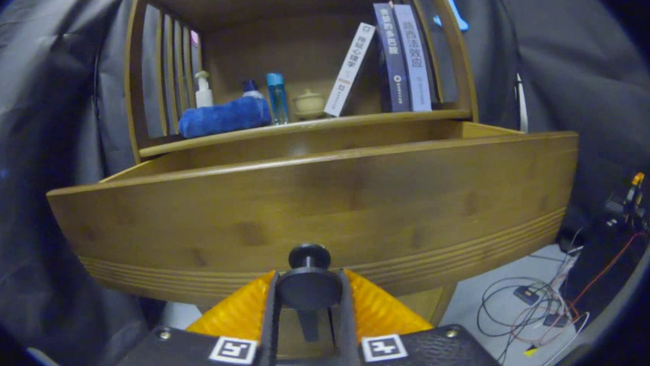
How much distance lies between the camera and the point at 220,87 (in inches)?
23.81

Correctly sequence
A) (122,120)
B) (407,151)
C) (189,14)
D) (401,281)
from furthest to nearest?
(122,120) → (189,14) → (401,281) → (407,151)

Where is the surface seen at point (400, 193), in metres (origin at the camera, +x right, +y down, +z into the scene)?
(0.046, 0.007, 0.147)

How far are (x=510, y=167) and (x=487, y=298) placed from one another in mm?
464

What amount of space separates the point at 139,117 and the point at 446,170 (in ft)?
1.40

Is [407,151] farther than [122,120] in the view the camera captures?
No

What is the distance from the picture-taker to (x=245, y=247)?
5.90 inches

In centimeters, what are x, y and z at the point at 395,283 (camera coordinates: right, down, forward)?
(5.3, 8.5, 16.5)

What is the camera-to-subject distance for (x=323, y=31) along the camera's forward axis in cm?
58.6

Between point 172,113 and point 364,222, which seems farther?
point 172,113

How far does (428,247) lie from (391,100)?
1.191 ft

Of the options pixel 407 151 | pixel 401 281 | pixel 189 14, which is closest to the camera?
pixel 407 151

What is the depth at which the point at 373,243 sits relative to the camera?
15.7 centimetres

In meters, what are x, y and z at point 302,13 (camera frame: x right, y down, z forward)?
(-0.055, -0.557, 0.551)

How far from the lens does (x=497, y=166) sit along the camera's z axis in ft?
0.49

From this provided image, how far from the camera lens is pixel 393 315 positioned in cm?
9.0

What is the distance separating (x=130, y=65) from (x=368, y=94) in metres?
0.57

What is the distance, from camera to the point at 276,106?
0.57 meters

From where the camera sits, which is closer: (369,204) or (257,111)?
(369,204)

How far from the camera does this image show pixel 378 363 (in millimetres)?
54

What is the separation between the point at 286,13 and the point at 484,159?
0.69 m

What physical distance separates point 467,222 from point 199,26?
0.77m

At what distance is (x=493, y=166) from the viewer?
0.15 meters
